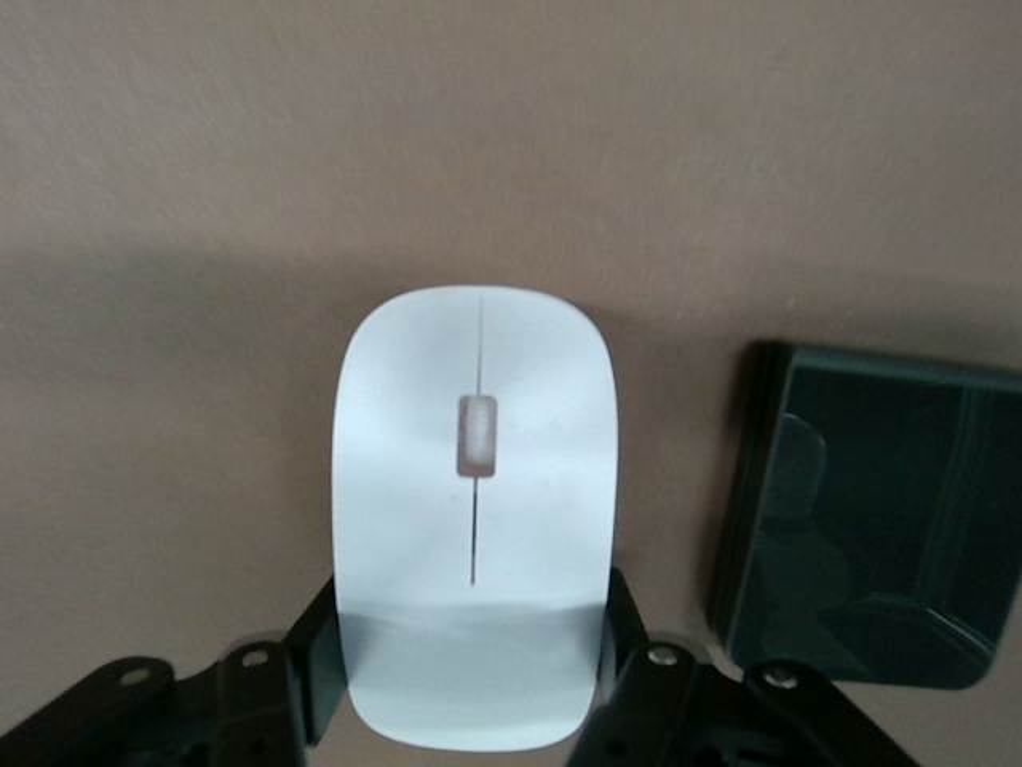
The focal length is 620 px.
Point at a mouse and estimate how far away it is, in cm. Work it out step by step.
Pixel: (473, 472)
Edge pixels: (332, 519), (613, 519)
Span in pixels = 613 - 332 = 281 px
True span ≈ 5.8 cm
Distance = focal length · true span / span in pixels = 620 · 5.8 / 281 = 12.8 cm
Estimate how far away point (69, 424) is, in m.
0.147
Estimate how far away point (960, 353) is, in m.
0.153
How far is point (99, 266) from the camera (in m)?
0.139
